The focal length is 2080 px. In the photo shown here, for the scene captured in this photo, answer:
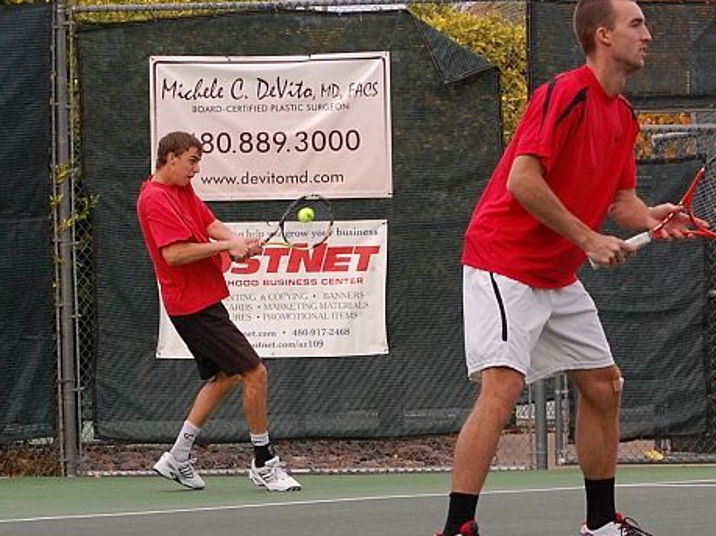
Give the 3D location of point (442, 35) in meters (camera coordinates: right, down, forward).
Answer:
(0.51, -1.40, 12.48)

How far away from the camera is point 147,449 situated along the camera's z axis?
512 inches

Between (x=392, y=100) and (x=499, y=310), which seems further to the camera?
(x=392, y=100)

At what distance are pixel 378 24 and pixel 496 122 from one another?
3.02 feet

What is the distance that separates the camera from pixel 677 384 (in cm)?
1235

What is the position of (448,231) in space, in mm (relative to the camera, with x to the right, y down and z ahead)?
(539, -218, 12382)

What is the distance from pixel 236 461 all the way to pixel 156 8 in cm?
285

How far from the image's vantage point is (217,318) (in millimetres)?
11020

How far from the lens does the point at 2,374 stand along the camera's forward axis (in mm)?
12545

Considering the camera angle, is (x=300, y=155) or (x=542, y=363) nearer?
(x=542, y=363)

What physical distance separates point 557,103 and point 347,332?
580 centimetres

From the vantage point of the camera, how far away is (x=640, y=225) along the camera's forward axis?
7159 millimetres

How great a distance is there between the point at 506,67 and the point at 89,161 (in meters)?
3.89

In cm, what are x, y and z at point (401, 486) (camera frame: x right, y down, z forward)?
(24, 121, 1150)

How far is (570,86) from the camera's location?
679cm

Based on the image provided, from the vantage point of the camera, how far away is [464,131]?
12396 millimetres

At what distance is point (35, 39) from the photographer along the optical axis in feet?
41.5

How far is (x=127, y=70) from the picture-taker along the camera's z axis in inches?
497

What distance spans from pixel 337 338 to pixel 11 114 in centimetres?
239

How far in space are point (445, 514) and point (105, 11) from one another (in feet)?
15.5

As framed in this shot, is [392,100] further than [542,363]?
Yes
